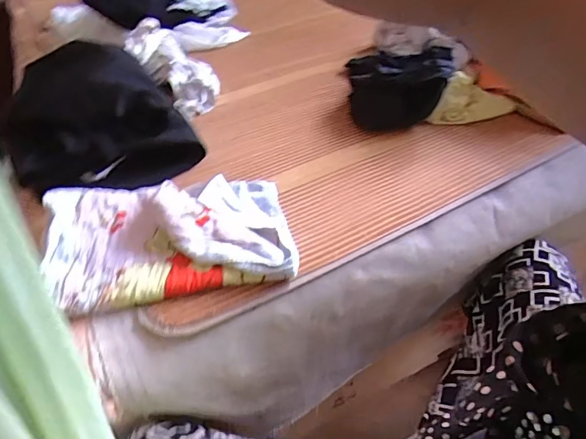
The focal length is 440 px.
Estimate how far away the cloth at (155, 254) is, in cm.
57.0
